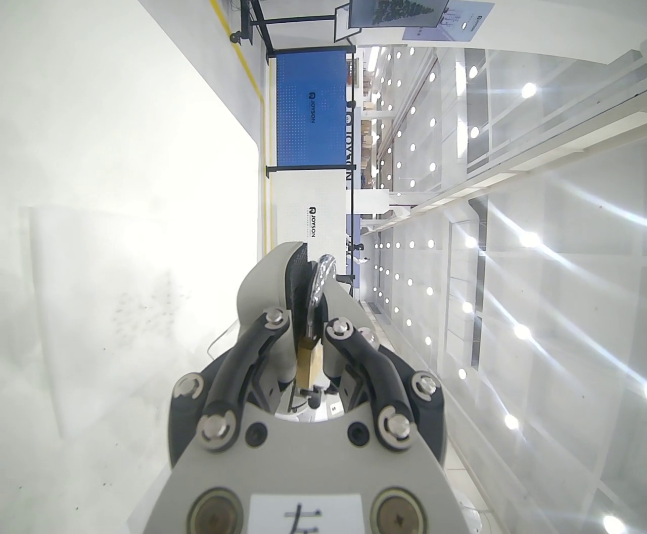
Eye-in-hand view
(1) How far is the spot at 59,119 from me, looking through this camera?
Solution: 174 millimetres
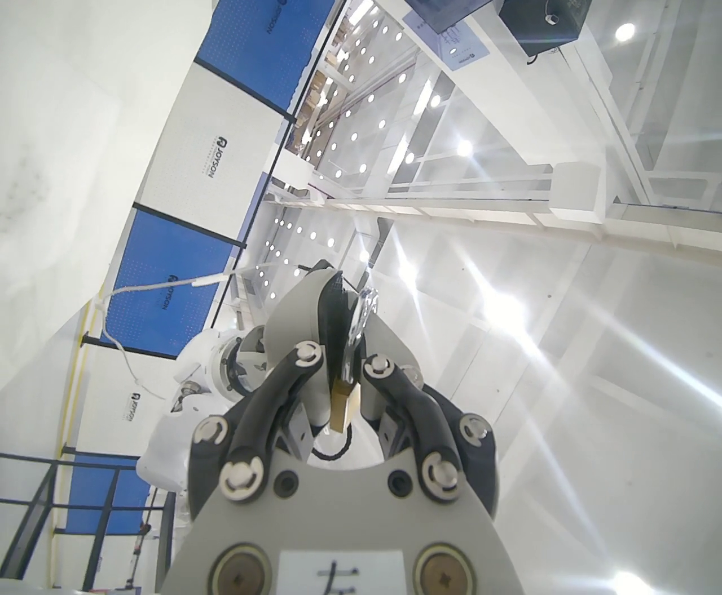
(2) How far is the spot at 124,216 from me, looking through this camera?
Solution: 491 millimetres
